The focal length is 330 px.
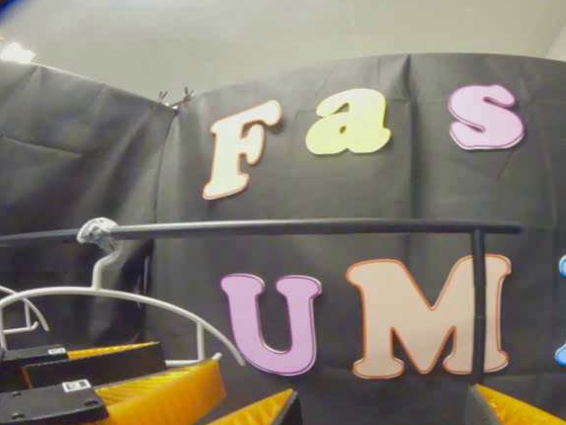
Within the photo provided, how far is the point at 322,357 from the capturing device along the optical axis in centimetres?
66.9

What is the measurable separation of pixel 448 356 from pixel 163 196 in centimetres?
109.2

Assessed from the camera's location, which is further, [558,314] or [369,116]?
[369,116]

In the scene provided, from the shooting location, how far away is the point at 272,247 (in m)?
0.82

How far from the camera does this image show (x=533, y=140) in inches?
23.08

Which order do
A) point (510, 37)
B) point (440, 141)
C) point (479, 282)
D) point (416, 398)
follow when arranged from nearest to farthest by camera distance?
point (479, 282) < point (416, 398) < point (440, 141) < point (510, 37)

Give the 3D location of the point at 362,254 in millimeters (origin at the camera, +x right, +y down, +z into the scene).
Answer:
(180, 109, 700)

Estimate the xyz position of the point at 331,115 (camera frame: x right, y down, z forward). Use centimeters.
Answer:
(12.6, -33.3, 90.5)

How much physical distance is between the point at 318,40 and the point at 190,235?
1.12 meters

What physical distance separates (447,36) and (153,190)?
1.26 metres

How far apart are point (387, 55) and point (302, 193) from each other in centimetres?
61.0

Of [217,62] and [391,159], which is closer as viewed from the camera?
[391,159]

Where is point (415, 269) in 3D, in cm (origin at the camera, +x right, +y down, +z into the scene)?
(28.6, 13.8, 63.3)

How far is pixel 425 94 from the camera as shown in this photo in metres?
0.78

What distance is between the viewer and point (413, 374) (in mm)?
563

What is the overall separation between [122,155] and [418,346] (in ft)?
3.87

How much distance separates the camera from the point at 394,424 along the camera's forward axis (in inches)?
21.07

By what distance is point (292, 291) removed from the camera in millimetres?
747

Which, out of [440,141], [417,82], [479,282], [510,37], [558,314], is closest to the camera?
[479,282]

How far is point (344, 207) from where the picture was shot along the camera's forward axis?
2.528 feet

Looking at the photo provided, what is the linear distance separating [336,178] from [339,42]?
69.0 cm

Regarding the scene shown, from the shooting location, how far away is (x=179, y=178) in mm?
1131
